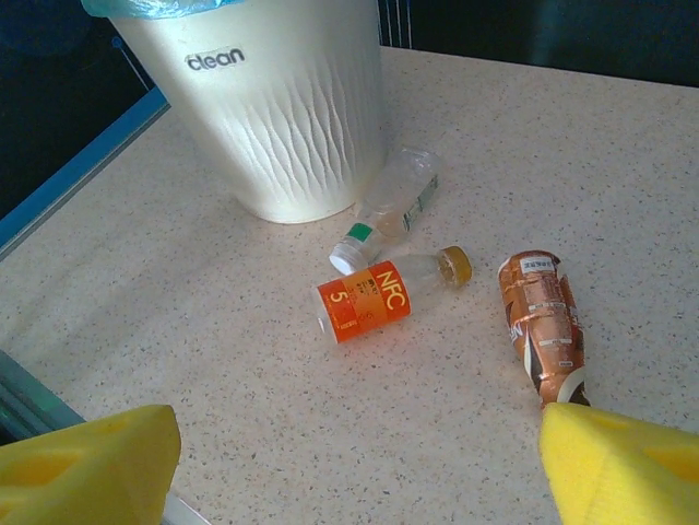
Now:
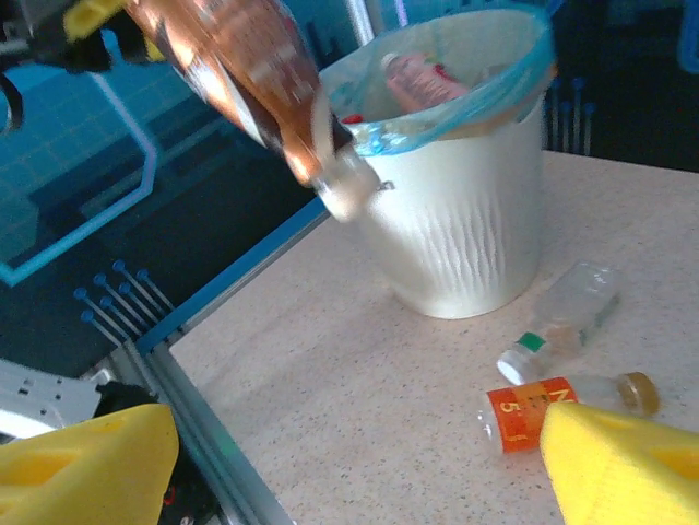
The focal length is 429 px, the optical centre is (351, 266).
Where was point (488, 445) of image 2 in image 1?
[326, 339]
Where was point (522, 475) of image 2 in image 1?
[359, 359]
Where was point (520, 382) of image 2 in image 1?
[350, 272]
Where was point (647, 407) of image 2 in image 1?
[461, 276]
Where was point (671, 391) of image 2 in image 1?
[482, 259]
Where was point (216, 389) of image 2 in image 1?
[24, 341]
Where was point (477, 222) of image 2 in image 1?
[290, 108]
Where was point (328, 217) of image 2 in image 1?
[144, 130]
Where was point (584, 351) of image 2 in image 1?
[411, 236]
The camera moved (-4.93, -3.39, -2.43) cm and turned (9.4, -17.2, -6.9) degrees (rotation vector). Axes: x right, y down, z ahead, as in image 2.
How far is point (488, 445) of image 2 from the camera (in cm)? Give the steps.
Same point in image 1: (326, 339)
Lens distortion: small
Without the rotation = (326, 339) rotated by (-9.4, 17.2, 6.9) degrees = (445, 422)
Shift in x = 445 - 488 = -43 px
Pixels from centre = 445 - 351 = 94 px
Depth = (focal length × move right - pixels from centre × move ahead) / shift = (429 × (-4.93) - 94 × (-2.43)) / (-43) = (-2114.97 - (-228.42)) / (-43) = -1886.55 / (-43) = 43.9 cm
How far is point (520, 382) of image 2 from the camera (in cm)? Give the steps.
Same point in image 1: (350, 272)
Lens distortion: small
Without the rotation = (350, 272) rotated by (-9.4, 17.2, 6.9) degrees = (479, 353)
Shift in x = 479 - 520 = -41 px
Pixels from centre = 479 - 351 = 128 px
Depth = (focal length × move right - pixels from centre × move ahead) / shift = (429 × (-4.93) - 128 × (-2.43)) / (-41) = (-2114.97 - (-311.04)) / (-41) = -1803.93 / (-41) = 44.0 cm
